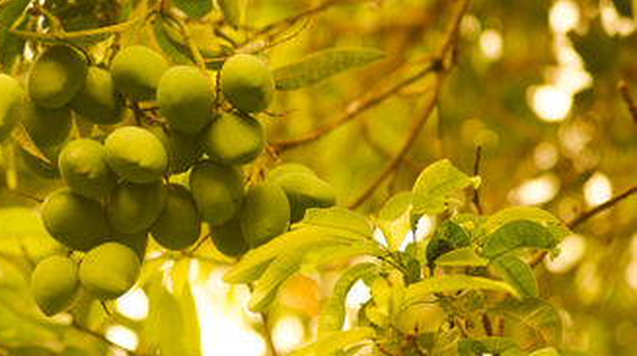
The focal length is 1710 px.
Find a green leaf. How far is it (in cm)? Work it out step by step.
Pixel: (322, 67)
Opposite edges: (275, 80), (380, 51)
Apparent span = sqrt((380 - 275)^2 + (80 - 51)^2) = 109 px
True span: about 11.8 cm
Distance = focal length * true span / apparent span = 1710 * 11.8 / 109 = 185.1 cm
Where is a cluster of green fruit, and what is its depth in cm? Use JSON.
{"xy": [143, 162], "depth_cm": 163.3}
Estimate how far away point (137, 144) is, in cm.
164.0
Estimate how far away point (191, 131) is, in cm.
169.6
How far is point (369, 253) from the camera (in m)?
1.632
